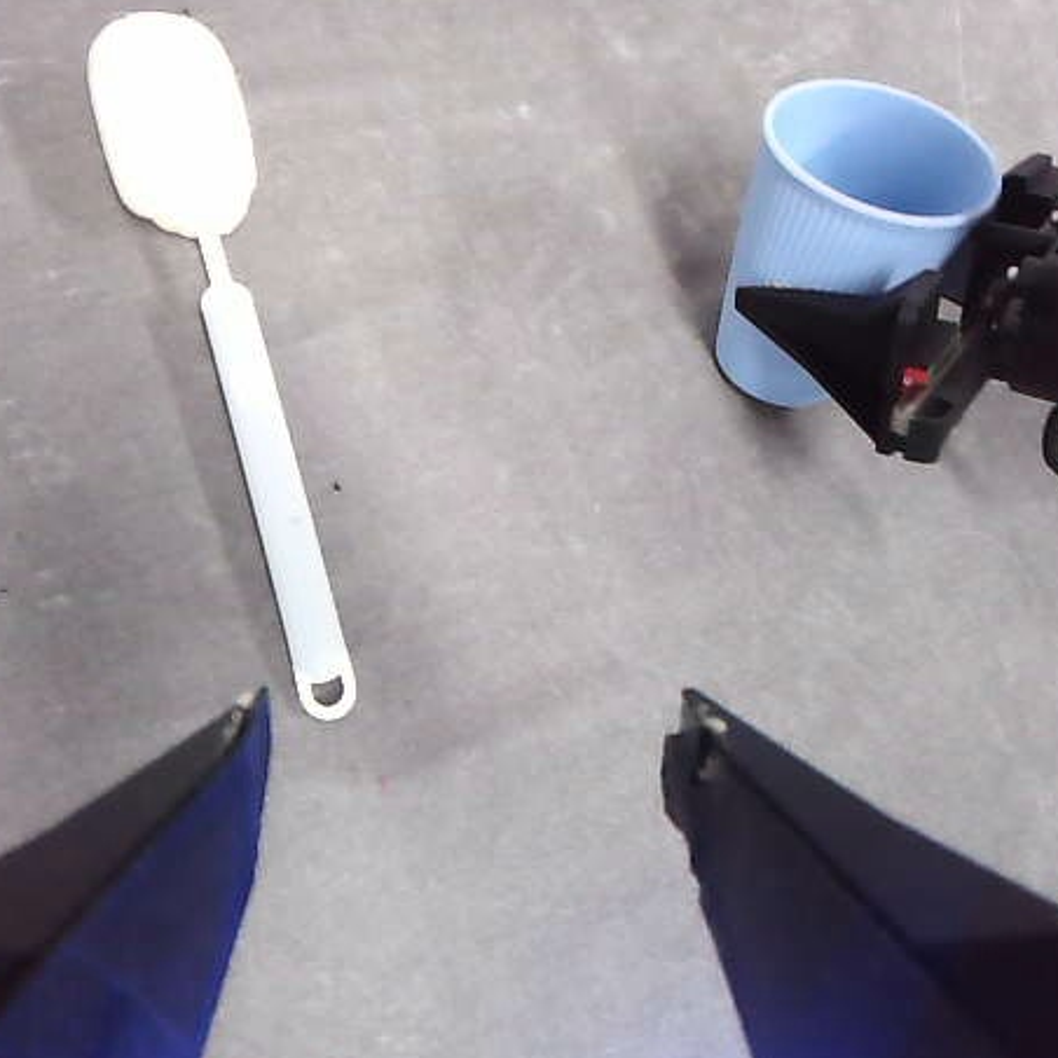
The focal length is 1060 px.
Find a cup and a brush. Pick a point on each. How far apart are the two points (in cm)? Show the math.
Cup: pixel (857, 209), depth ≈ 35.9 cm
Brush: pixel (260, 455), depth ≈ 37.9 cm
Offset in the image plane ≈ 22.1 cm
Depth offset = 37.9 - 35.9 = 2.0 cm
Distance = √(offset in the image plane² + depth offset²) = √(22.1² + 2.0²) = 22.2 cm
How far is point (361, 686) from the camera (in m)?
0.365
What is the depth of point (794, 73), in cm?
56.6
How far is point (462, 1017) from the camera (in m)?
0.329
